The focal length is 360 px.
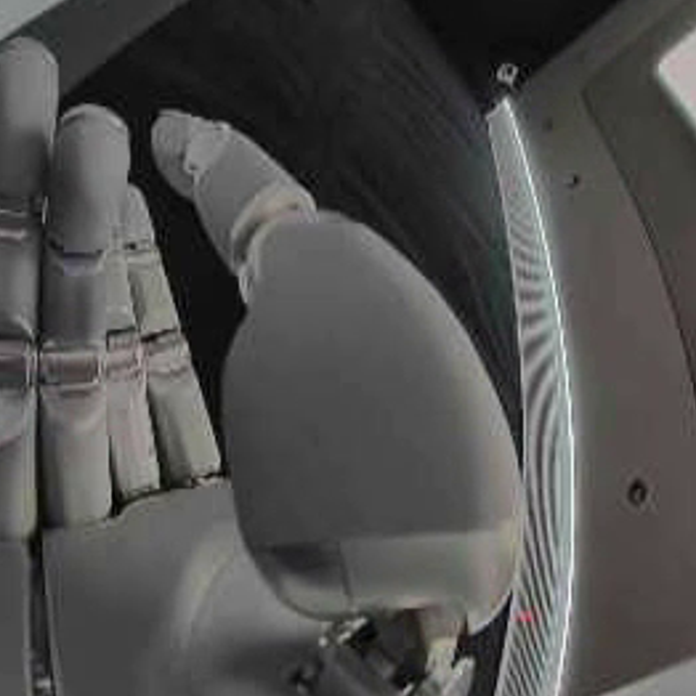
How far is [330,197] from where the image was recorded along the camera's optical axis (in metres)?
1.010

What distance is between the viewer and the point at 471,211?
186.1cm

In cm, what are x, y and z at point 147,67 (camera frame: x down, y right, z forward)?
(-53.8, -44.8, 63.9)

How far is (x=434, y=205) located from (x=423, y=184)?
0.280 ft

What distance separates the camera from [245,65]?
87.8 cm

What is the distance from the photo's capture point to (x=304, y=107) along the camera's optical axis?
1.024 m

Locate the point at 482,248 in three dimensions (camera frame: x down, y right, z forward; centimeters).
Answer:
(-38.4, 71.4, 183.4)

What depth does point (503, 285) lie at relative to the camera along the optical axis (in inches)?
77.09

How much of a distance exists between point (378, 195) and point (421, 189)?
341mm

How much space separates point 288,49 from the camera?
1043 mm

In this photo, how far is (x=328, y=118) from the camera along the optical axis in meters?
1.101

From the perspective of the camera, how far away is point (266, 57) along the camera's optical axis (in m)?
0.955

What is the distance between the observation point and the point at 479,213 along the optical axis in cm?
195.3

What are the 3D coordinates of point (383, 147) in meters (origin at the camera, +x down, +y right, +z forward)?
(-0.607, 0.166, 1.319)
